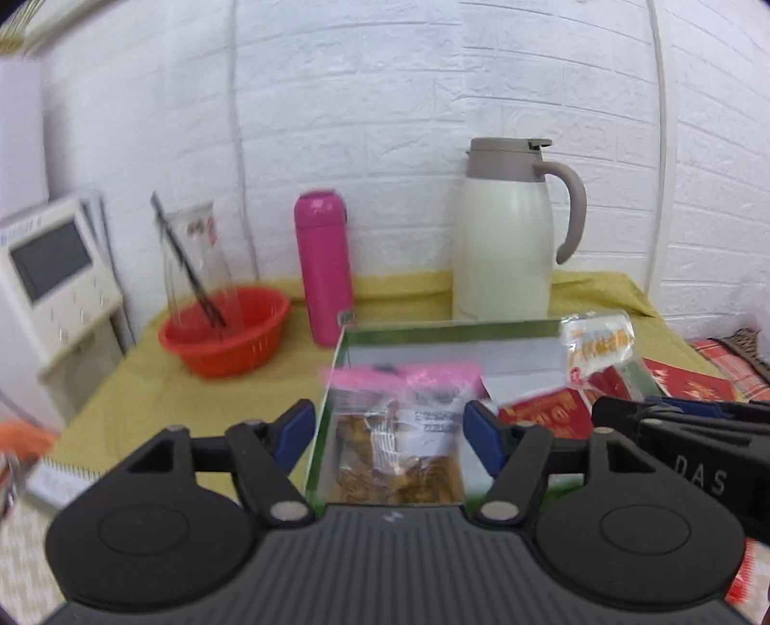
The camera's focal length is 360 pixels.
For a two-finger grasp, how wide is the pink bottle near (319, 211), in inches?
2.4 inches, roughly.

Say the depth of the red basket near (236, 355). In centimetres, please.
38.7 centimetres or so.

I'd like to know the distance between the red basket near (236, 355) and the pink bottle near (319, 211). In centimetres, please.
I get 19.4 centimetres.

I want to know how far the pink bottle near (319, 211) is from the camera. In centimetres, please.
About 40.4 centimetres from the camera.

